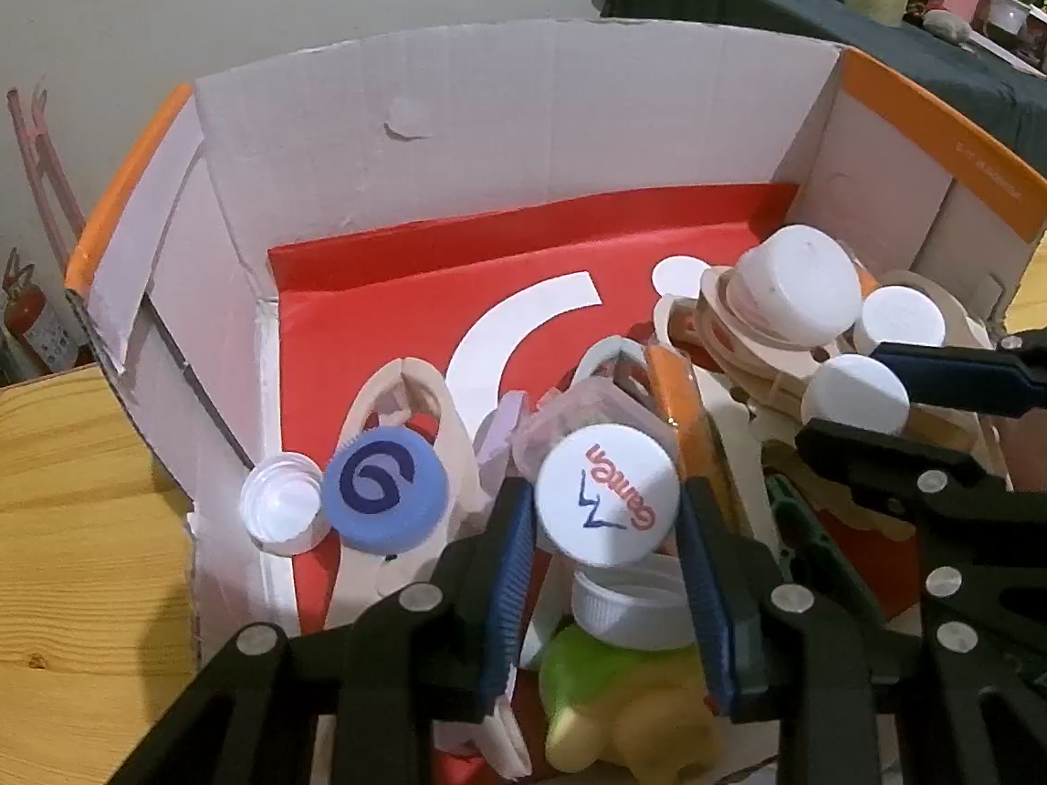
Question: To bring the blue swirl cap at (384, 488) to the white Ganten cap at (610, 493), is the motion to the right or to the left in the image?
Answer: right

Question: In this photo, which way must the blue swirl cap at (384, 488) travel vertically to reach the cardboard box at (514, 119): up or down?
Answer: up

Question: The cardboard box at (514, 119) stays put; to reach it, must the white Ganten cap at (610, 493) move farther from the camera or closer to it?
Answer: farther

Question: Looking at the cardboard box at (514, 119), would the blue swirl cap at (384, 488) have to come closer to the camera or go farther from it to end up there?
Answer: farther

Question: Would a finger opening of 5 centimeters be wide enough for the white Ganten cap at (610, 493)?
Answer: Yes

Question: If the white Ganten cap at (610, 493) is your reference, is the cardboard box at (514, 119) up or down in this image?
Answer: up

